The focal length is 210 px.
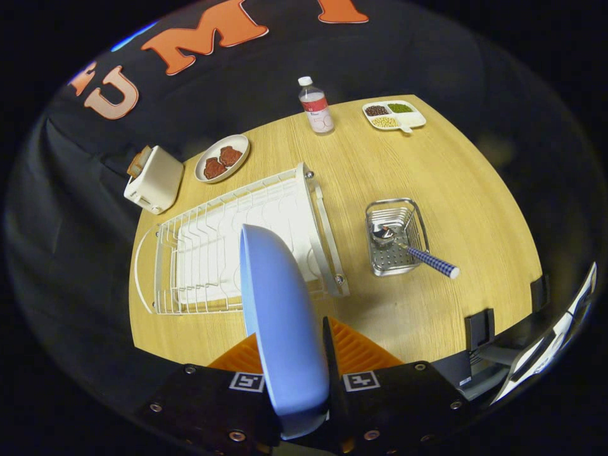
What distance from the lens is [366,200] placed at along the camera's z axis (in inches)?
14.69

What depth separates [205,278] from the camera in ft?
1.334

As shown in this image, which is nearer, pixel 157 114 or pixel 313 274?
pixel 313 274

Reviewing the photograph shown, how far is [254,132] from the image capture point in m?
0.590

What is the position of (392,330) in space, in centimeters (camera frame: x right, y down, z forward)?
(13.7, 17.8, 26.1)

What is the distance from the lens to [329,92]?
0.528 metres

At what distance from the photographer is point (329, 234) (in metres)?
0.360

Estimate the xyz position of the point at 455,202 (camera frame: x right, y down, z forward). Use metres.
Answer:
(0.282, -0.058, 0.310)

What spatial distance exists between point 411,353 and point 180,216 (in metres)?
0.553

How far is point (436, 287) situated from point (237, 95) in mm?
778

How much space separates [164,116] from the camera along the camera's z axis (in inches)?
20.44

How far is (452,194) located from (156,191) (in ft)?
2.442

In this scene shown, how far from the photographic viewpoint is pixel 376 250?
308 millimetres

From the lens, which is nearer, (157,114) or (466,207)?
(466,207)

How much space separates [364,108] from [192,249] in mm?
623

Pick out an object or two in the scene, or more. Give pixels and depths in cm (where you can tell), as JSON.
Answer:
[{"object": "light blue plate", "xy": [282, 323]}, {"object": "white wire dish rack", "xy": [209, 247]}, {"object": "round wooden table", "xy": [462, 189], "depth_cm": 31.3}, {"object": "small metal basket", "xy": [395, 237]}, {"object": "white toaster", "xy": [153, 179], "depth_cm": 47.9}, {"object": "clear bottle", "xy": [315, 106]}]

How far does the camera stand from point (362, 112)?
19.22 inches

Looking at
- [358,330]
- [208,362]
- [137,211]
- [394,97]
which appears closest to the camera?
[358,330]
